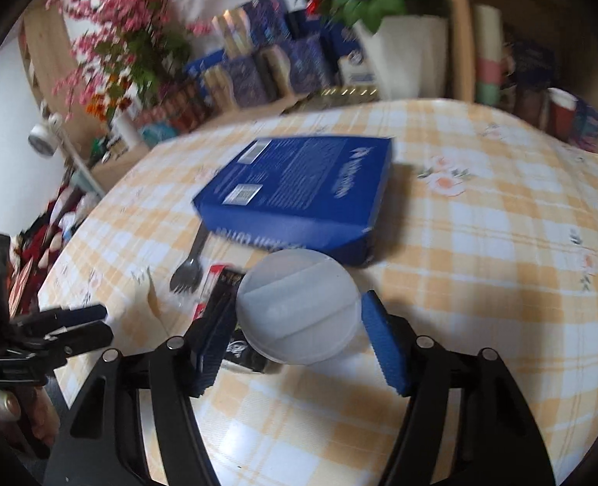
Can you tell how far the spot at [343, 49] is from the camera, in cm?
About 46.3 cm.
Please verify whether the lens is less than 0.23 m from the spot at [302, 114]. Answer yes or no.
No.
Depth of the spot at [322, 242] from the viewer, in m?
About 0.138 m.
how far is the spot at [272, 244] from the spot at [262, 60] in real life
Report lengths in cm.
About 61.7 cm.
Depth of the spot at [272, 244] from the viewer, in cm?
About 15.1 cm.
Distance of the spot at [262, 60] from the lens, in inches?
About 19.8 in.
